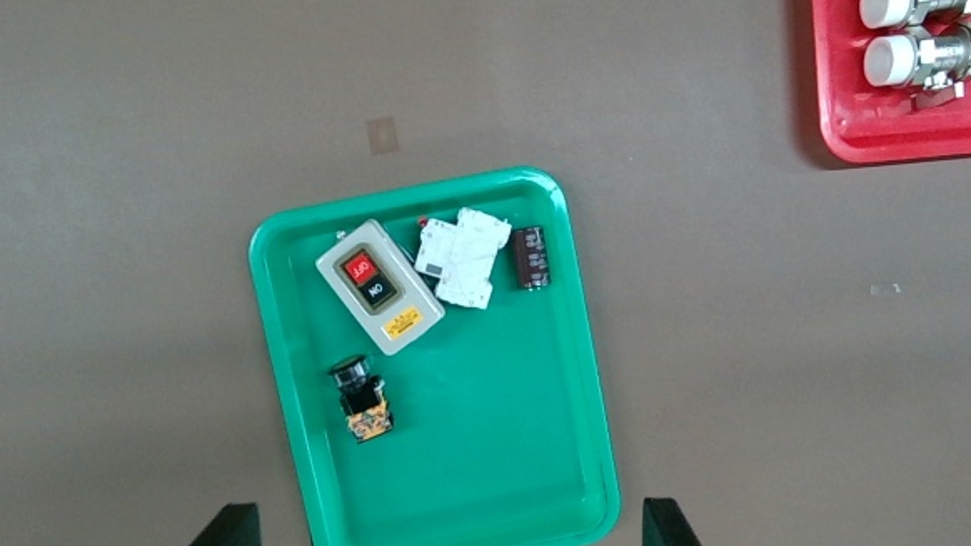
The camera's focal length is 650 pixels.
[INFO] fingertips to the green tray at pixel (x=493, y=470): 42.5 centimeters
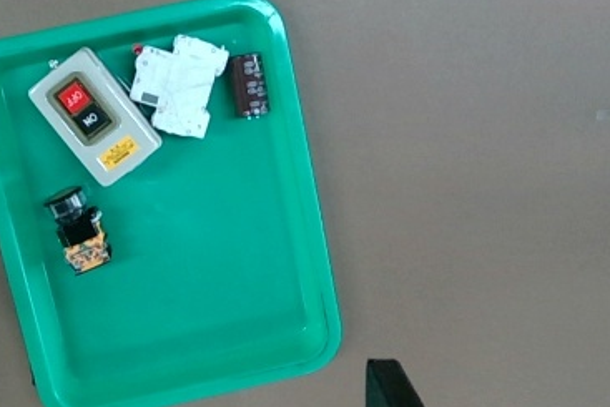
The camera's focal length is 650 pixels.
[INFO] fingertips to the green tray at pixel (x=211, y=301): 41.3 centimeters
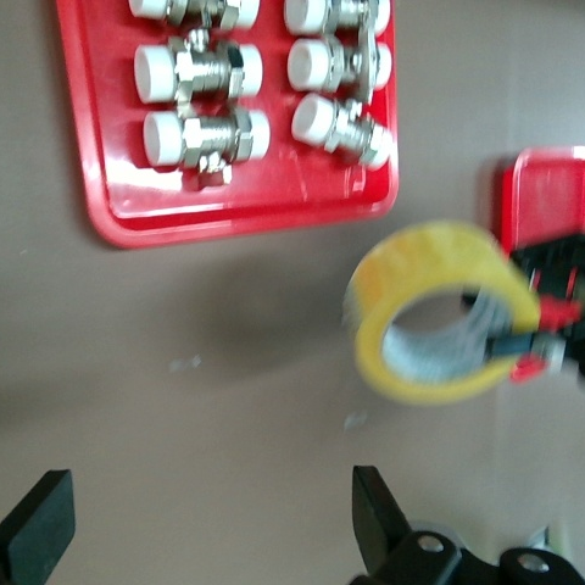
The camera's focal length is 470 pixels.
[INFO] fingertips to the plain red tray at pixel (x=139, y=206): 29.3 centimeters
